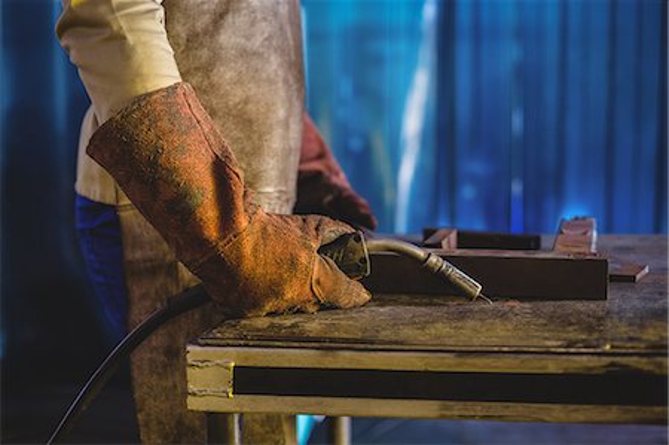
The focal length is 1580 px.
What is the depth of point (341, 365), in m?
1.46
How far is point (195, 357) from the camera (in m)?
1.49
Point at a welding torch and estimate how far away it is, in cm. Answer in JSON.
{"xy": [427, 259], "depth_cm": 167.1}
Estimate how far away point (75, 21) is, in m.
1.65
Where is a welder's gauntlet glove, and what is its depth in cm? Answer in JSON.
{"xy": [219, 212], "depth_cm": 155.5}
